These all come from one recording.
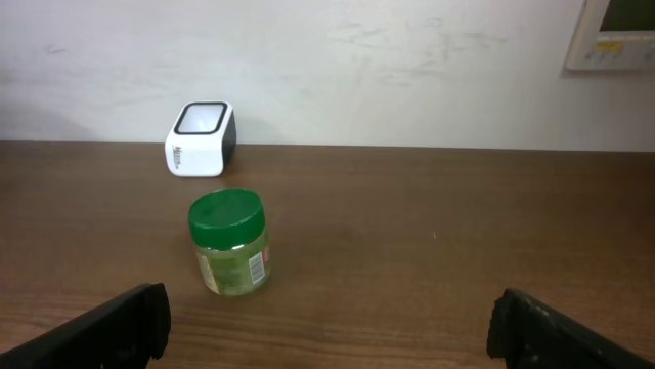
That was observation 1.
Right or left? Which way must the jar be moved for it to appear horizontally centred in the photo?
right

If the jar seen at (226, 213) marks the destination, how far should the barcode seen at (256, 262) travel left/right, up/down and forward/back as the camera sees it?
0.9 inches to the left, 1.8 inches up, 0.5 inches back

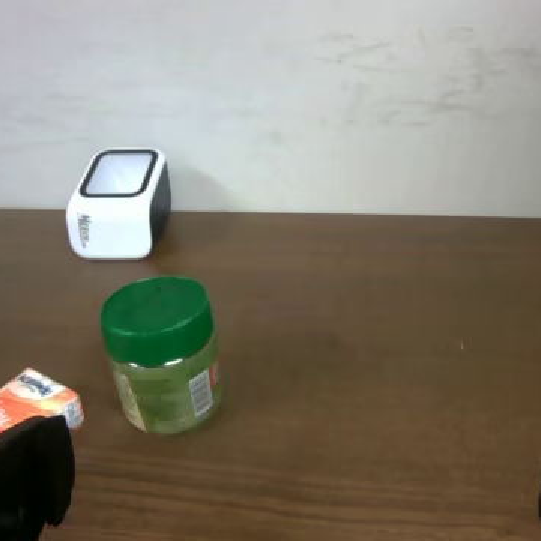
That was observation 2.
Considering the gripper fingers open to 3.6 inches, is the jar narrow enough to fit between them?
yep

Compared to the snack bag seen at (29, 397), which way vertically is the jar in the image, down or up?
up

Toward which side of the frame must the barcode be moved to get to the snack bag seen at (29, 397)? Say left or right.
left

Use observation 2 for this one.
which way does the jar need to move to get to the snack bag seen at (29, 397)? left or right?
left

